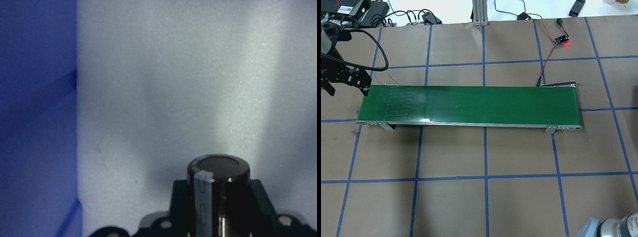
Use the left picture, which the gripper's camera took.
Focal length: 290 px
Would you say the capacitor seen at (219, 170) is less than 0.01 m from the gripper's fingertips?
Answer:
nope
